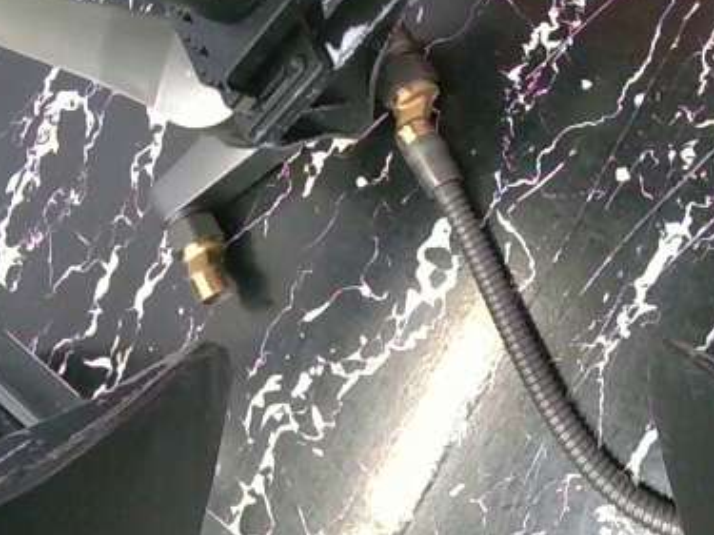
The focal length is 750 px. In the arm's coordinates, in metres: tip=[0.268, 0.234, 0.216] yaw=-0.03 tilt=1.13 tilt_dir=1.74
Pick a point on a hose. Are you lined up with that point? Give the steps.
Hose: at (511, 305)
Where the gripper would land if it went straight down: (618, 388)
Offset right in the image: about -0.047 m
Offset up in the image: about 0.041 m
Image right, in the arm's axes = (cos(yaw), sin(yaw)) = (cos(-0.03), sin(-0.03)) = (1.000, -0.030)
Image up, in the arm's axes = (-sin(yaw), cos(yaw)) = (0.030, 1.000)
Move = offset right * image right + offset up * image up = -0.047 * (1.000, -0.030) + 0.041 * (0.030, 1.000) = (-0.046, 0.042) m
Goal = tip + move = (0.268, 0.234) + (-0.046, 0.042) = (0.222, 0.276) m
Length of the move = sqrt((-0.046)^2 + 0.042^2) = 0.062 m
Lined up (within 0.02 m)? 0.062 >= 0.02, so no
